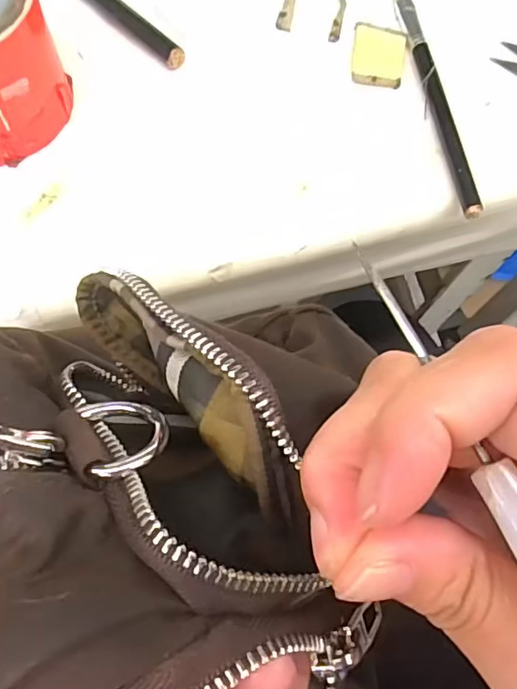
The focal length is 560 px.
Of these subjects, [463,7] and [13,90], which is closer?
[13,90]

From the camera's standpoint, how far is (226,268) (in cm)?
29.7

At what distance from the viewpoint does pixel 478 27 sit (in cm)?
34.9

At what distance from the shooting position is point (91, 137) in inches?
12.84

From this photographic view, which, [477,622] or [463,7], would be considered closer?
[477,622]

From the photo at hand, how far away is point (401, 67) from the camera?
332 millimetres

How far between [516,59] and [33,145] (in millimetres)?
286

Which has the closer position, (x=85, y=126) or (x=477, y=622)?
(x=477, y=622)

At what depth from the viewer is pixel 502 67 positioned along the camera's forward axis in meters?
0.338

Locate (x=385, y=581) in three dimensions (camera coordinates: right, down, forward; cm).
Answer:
(2.5, 4.6, 10.8)

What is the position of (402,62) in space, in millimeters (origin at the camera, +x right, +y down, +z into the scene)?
(84, -165, 334)

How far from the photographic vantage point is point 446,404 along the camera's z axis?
10.0 cm

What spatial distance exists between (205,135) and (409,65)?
12.6 centimetres

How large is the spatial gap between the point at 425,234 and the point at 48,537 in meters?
0.259

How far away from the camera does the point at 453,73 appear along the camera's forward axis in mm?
335

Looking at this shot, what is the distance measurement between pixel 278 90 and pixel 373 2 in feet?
0.261

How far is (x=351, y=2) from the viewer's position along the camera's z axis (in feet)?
1.130

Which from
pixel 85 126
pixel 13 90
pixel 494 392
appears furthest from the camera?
pixel 85 126

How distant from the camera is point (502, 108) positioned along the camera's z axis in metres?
0.327

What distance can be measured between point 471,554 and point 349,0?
341mm

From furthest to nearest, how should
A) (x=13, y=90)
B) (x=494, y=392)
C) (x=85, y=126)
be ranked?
(x=85, y=126) → (x=13, y=90) → (x=494, y=392)

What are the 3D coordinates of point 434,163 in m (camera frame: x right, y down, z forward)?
(0.099, -0.101, 0.317)

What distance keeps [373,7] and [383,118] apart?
73mm
